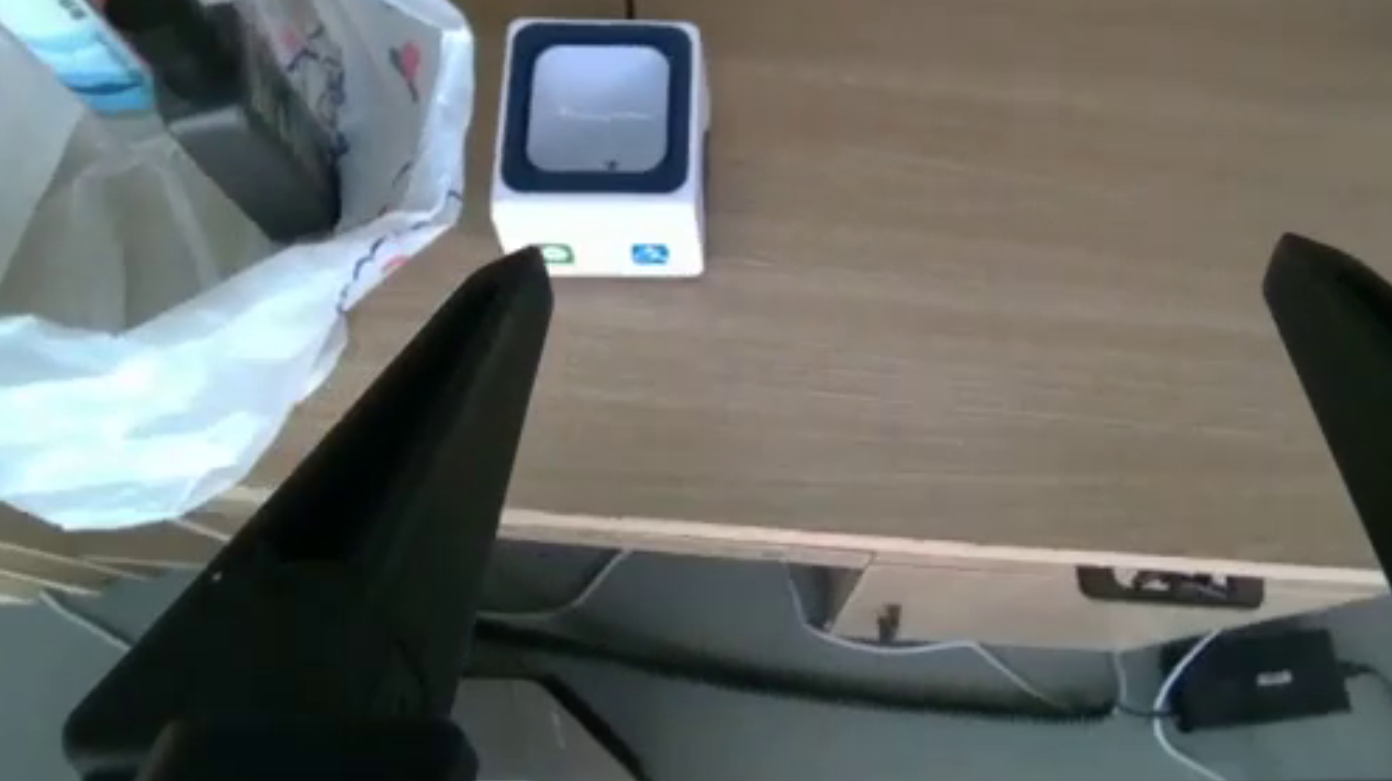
Operator: need width of the scanner
Use a full sentence.
Robot: A grasp on the scanner requires a jaw opening of about 0.097 m.
Operator: Tell me which of the bag and the scanner is more distant from the lens. Use a full sentence.
Robot: Of the bag and the scanner, the one with the larger depth is the scanner.
